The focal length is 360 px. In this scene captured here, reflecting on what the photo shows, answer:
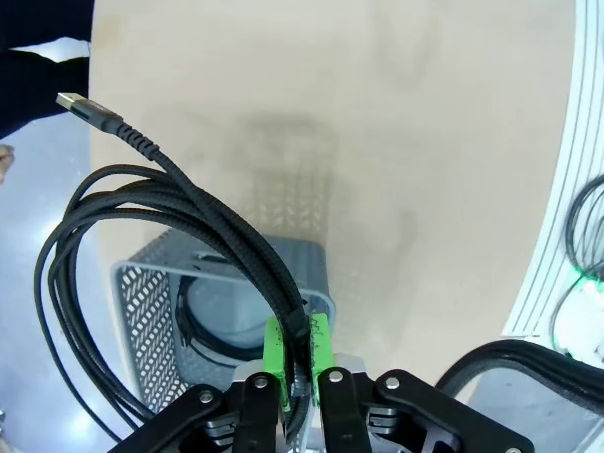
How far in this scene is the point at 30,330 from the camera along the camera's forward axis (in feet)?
5.357

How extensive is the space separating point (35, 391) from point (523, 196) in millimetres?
2882

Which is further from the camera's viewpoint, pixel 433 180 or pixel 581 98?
pixel 581 98

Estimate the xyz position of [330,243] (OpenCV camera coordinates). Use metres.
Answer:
(0.034, 0.020, 0.431)

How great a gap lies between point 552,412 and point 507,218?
2.371 m

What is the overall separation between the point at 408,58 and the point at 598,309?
61.3 cm

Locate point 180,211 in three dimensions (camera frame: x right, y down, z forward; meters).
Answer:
(-0.046, -0.006, 0.133)

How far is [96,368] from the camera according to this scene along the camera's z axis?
166 millimetres

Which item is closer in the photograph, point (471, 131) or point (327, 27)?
point (327, 27)

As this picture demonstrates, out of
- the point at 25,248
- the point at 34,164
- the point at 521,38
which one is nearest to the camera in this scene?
the point at 521,38

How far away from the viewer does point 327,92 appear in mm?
367

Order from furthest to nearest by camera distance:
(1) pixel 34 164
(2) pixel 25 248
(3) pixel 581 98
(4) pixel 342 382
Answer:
(2) pixel 25 248 → (1) pixel 34 164 → (3) pixel 581 98 → (4) pixel 342 382

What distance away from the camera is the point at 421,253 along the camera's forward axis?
16.94 inches

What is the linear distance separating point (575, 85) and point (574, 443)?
3083mm

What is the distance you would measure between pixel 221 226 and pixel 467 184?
35.3cm

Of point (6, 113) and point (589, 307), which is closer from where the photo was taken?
point (6, 113)

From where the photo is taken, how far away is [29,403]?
1.945 m

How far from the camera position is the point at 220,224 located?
0.418ft

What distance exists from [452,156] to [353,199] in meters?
0.126

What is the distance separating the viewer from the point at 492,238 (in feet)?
1.371

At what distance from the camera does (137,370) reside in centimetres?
38.3

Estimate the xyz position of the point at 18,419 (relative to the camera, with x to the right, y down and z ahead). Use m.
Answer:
(-2.475, 1.636, 2.092)

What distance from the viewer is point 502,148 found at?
376mm
